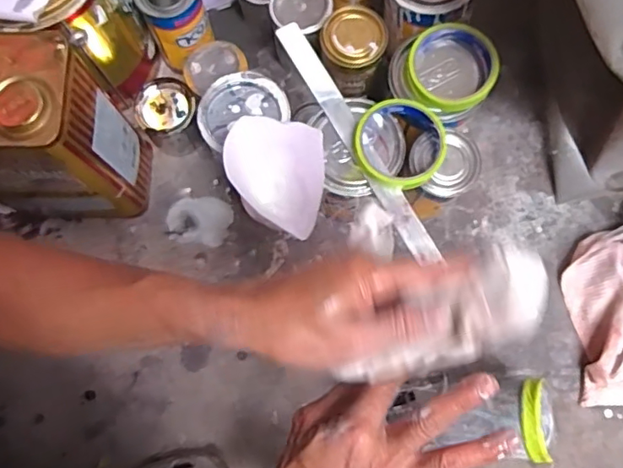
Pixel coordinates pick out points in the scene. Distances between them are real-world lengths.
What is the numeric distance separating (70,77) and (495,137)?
0.512 m

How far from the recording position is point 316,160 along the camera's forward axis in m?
0.559

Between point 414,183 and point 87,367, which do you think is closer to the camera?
point 414,183

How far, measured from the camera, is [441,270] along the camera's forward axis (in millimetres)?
320

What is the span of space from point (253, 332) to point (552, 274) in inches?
19.27

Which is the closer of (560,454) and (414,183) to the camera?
(414,183)

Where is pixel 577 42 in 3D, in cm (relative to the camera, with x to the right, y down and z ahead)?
(33.4, -24.0, 67.9)

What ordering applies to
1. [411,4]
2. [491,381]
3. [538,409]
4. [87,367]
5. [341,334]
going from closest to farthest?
[341,334]
[491,381]
[538,409]
[411,4]
[87,367]

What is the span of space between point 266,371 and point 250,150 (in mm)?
264

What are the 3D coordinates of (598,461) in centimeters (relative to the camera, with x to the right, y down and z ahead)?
(32.9, 26.1, 62.3)

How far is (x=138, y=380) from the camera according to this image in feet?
2.142

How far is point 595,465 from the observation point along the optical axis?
621mm

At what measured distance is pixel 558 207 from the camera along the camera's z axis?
2.284ft

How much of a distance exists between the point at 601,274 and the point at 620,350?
0.293ft

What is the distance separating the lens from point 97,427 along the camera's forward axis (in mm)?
649

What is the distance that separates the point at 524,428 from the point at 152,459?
414 mm

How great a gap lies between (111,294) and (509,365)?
491 millimetres

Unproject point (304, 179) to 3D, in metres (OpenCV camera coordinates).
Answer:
(-0.008, -0.058, 0.576)

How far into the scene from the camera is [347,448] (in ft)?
1.152

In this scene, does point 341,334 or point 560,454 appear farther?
point 560,454

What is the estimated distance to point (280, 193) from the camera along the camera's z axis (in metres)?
0.597

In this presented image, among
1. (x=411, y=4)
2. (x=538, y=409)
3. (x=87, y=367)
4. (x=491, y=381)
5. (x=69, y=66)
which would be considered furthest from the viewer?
(x=87, y=367)

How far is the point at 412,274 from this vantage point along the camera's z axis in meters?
0.321
